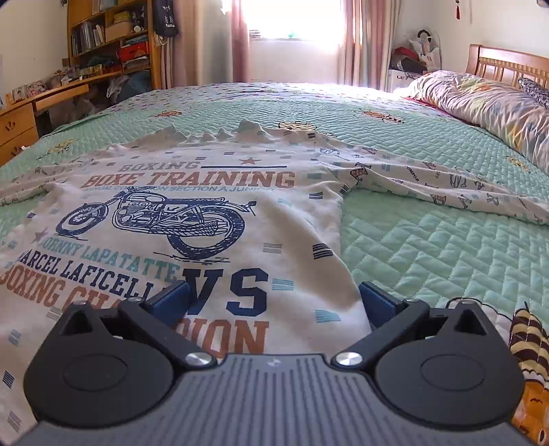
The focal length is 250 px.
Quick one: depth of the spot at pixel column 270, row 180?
254 mm
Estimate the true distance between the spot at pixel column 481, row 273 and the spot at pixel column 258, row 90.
1106 mm
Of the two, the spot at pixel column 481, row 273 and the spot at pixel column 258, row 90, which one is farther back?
the spot at pixel column 258, row 90
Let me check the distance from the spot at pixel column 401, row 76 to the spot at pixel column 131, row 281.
2415 mm
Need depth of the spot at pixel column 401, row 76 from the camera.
1771 mm
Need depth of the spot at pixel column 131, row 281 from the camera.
141 mm
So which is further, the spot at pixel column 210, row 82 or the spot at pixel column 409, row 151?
the spot at pixel column 210, row 82
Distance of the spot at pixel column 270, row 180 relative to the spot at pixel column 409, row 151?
269 mm
